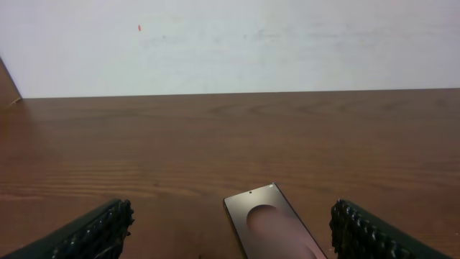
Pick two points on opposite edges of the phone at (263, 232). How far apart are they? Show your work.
True span ≈ 7.5 cm
Edge pixels: (239, 242), (299, 218)
Apparent span = sqrt((299 - 239)^2 + (242 - 218)^2) = 65 px
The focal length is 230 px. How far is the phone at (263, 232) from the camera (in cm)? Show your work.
Distance = focal length * true span / apparent span = 230 * 7.5 / 65 = 26.5 cm
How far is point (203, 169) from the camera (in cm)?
36.2
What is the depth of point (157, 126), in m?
0.47
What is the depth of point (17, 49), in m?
0.54
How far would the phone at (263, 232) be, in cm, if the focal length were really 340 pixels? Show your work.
Distance = focal length * true span / apparent span = 340 * 7.5 / 65 = 39.2 cm
